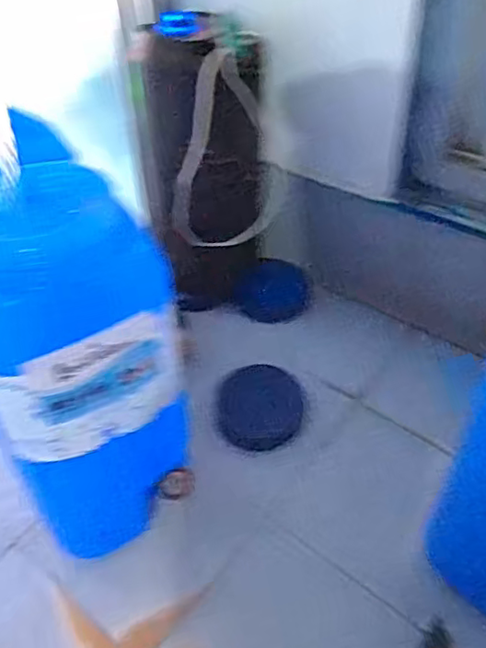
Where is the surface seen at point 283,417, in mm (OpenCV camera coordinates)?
(52, 121, 808)

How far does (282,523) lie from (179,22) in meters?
0.64

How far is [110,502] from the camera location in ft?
2.19

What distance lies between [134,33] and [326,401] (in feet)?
1.77

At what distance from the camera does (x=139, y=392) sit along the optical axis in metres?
0.53

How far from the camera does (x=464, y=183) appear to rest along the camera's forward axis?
790mm

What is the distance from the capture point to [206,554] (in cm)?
70.3

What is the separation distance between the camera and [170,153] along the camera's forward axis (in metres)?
0.77

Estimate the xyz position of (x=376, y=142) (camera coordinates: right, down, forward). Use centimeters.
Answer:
(18.2, -24.7, 80.9)

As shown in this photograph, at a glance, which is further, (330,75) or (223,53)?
(330,75)

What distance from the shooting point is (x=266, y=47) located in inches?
32.44

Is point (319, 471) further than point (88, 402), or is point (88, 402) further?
point (319, 471)

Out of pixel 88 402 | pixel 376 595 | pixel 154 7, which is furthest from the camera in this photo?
pixel 154 7

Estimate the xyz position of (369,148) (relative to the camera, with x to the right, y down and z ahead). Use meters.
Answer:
(0.175, -0.242, 0.822)

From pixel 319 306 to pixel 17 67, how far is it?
569 millimetres

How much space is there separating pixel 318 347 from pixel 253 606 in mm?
430

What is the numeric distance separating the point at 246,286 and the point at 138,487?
16.01 inches

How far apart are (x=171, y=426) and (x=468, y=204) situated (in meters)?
0.48

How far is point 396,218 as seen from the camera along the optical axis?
86.3 centimetres

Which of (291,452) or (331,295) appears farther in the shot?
(331,295)

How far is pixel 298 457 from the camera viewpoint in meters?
0.78

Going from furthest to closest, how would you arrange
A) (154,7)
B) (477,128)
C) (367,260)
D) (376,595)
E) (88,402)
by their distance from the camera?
1. (367,260)
2. (154,7)
3. (477,128)
4. (376,595)
5. (88,402)

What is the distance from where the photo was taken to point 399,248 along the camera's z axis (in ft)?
2.92
